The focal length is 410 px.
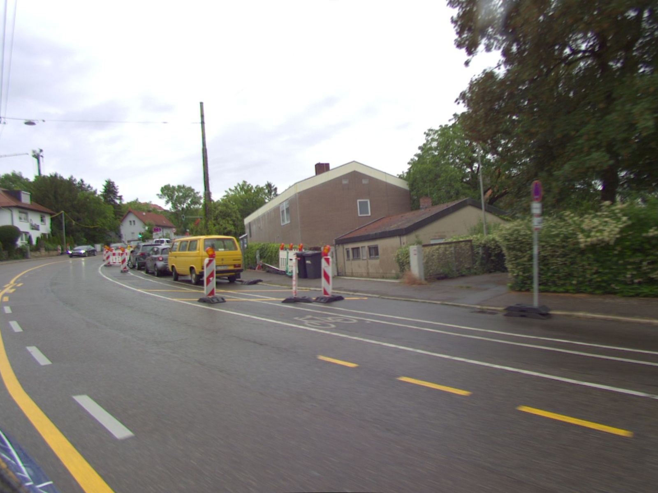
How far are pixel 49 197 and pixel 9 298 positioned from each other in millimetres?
58601

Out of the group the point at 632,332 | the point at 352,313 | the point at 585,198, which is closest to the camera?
the point at 632,332

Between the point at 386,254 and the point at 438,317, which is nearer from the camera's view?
the point at 438,317

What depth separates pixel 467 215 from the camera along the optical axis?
2709 cm

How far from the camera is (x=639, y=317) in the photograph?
759 centimetres

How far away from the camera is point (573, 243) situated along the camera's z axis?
951 centimetres

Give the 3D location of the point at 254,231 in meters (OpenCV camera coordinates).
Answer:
(-9.63, -1.87, 53.21)

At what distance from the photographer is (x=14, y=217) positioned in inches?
2103

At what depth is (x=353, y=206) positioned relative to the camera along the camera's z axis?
37.0 meters

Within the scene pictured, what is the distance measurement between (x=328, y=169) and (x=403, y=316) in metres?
32.3

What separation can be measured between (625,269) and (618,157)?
2703mm

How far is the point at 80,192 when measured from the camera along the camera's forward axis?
8026 centimetres

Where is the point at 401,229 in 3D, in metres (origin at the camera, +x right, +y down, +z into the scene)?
(4.86, -1.08, 27.51)

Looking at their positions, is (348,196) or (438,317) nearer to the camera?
(438,317)

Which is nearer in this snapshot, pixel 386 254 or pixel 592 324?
pixel 592 324

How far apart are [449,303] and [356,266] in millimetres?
21784

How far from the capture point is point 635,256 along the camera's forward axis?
873 cm

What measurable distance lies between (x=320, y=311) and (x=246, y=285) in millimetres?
7273

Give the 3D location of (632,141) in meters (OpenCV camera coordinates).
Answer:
(6.68, -2.26, 8.90)

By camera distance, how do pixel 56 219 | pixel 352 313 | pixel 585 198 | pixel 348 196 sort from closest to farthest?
1. pixel 352 313
2. pixel 585 198
3. pixel 348 196
4. pixel 56 219

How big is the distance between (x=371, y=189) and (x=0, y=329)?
104ft

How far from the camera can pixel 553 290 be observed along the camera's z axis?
10.1 metres

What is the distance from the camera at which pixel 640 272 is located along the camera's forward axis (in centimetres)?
881
